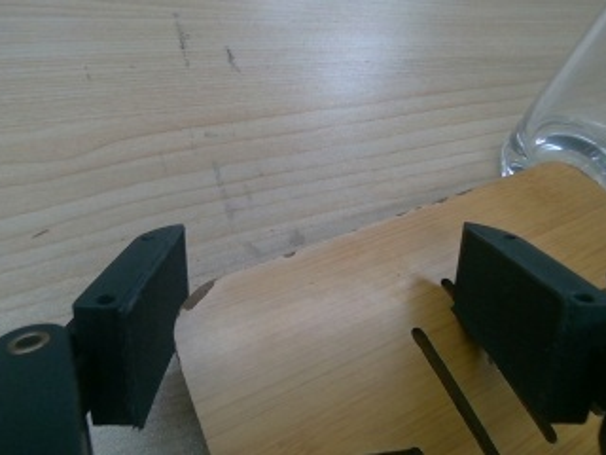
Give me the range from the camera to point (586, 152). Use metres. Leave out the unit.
0.174
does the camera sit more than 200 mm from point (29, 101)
no
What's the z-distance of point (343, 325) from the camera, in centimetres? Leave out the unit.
8.8
